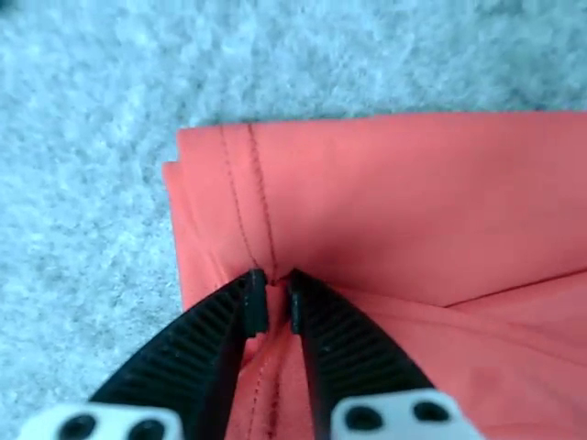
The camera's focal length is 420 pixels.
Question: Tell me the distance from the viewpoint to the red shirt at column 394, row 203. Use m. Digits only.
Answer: 0.111

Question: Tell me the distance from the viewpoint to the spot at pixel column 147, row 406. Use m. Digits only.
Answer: 0.079

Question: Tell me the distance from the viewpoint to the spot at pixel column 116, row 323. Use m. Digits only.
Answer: 0.129

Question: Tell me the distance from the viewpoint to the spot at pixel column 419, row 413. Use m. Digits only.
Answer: 0.077

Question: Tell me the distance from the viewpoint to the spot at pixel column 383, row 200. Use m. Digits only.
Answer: 0.111

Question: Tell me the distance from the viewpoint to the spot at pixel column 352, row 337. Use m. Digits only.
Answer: 0.096

